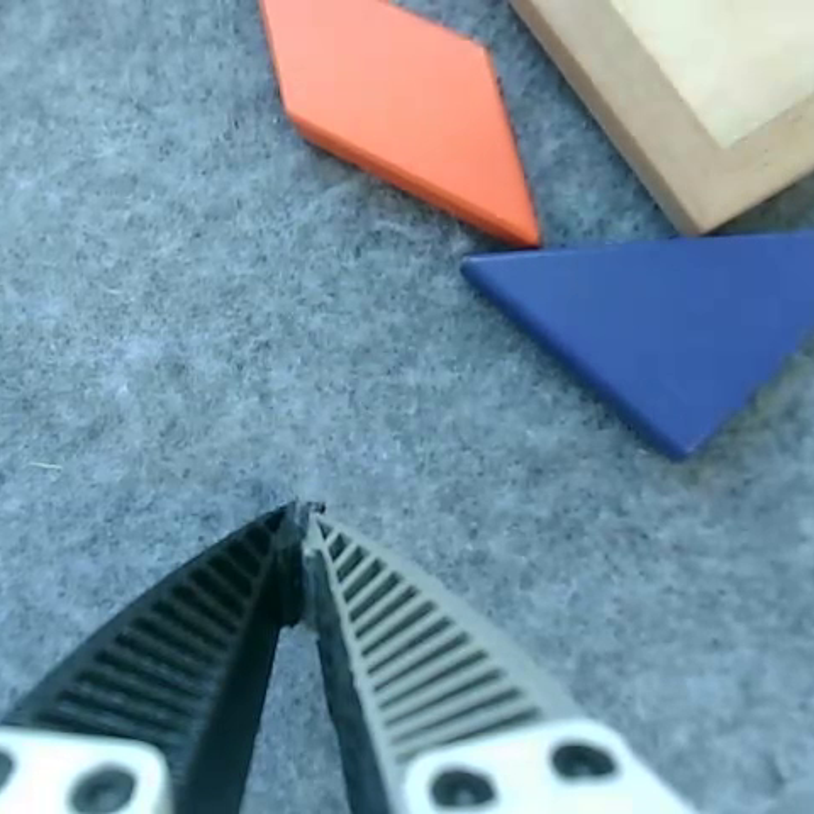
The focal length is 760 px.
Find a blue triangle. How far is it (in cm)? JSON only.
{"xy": [679, 326], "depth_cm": 12.0}
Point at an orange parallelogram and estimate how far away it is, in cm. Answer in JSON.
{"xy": [392, 92], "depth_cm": 13.0}
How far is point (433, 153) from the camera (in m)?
0.129
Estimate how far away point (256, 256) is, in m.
0.142
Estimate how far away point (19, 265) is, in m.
0.150
